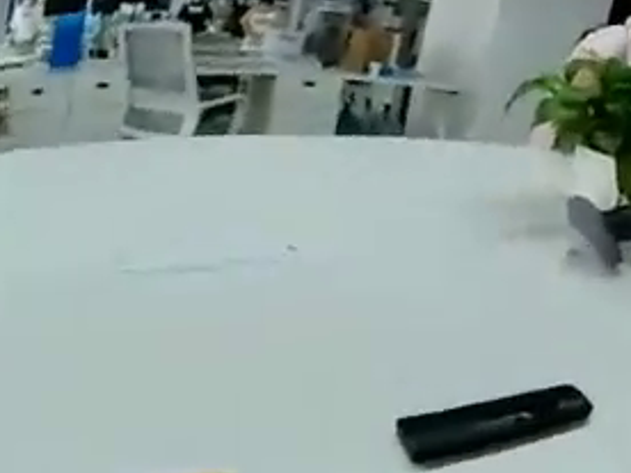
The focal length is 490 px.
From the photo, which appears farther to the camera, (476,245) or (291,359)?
(476,245)

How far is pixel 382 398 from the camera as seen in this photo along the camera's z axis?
1.125 ft

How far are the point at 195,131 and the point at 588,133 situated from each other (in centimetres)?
168.4

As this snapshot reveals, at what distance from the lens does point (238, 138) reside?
1045 millimetres

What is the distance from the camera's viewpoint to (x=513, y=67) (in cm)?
280.0

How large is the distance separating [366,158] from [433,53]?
2801mm

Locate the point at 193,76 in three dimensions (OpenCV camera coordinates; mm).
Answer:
(-540, -624, 1871)

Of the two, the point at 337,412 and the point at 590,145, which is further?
the point at 590,145

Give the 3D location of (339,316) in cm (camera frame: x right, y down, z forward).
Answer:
(2.1, 7.3, 44.3)

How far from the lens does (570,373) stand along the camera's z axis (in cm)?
35.8

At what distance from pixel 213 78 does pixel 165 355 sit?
8.315ft

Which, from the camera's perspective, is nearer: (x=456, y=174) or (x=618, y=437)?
(x=618, y=437)

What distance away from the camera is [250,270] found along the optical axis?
1.694 ft

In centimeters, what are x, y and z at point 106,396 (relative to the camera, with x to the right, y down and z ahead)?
(-16.9, 11.2, 33.3)

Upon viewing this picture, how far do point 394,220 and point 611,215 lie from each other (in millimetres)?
320

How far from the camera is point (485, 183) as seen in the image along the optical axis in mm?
864

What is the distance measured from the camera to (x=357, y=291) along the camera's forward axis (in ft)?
1.59

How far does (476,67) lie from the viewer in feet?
9.40

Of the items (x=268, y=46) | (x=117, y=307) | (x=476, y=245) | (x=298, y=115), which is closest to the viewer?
(x=117, y=307)

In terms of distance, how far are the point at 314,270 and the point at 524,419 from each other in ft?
0.92

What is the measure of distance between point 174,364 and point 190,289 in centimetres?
11.4

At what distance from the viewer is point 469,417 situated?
30.2 cm

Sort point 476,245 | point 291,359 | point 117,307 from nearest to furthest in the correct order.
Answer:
point 291,359 → point 117,307 → point 476,245
